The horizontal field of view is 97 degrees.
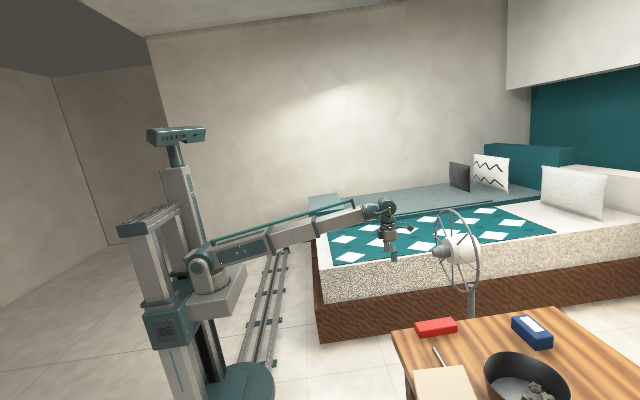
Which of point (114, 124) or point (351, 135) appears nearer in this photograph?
point (351, 135)

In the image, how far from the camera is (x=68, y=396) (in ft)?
6.131

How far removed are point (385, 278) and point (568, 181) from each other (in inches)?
62.87

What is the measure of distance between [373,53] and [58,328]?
4382 millimetres

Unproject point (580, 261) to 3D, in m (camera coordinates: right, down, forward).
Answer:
(1.801, 0.425, 1.947)

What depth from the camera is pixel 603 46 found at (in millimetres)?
2307

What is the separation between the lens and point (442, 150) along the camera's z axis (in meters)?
3.725

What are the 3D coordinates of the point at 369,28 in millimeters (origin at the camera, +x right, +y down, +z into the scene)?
(586, -2030, 3335)

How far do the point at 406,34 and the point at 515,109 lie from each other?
1.722m

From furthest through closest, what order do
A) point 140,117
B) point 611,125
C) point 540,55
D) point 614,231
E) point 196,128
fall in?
point 140,117, point 540,55, point 611,125, point 614,231, point 196,128

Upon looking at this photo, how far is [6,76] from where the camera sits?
3667 mm

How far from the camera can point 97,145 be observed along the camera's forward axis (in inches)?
182.17

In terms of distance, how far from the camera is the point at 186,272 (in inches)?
52.71

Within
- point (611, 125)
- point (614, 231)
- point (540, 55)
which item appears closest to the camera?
point (614, 231)

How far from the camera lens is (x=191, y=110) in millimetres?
3450

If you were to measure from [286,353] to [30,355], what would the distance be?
7.244 ft

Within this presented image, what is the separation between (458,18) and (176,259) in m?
3.937

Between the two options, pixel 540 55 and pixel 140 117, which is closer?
pixel 540 55

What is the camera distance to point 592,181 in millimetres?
1964

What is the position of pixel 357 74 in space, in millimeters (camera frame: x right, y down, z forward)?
(459, -1536, 3449)

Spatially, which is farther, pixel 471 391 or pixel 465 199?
pixel 465 199

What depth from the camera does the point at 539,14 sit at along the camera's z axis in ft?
9.354

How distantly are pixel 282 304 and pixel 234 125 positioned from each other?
2.233m
